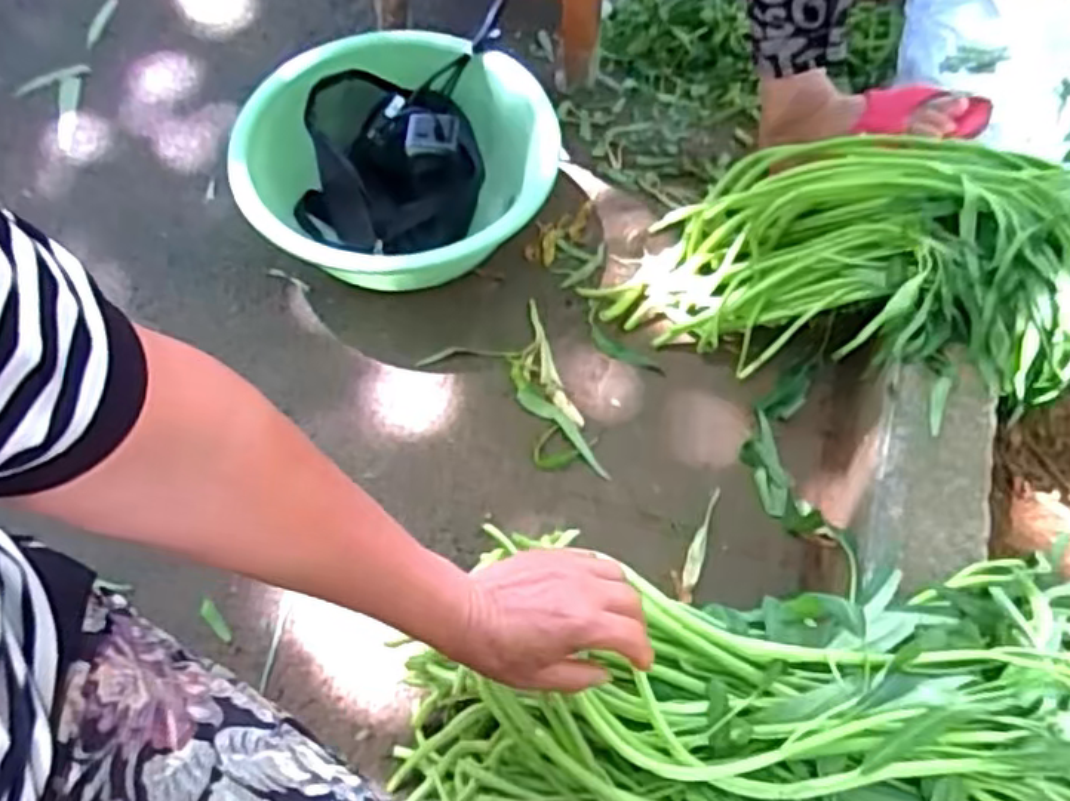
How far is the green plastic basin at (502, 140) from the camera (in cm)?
98.2
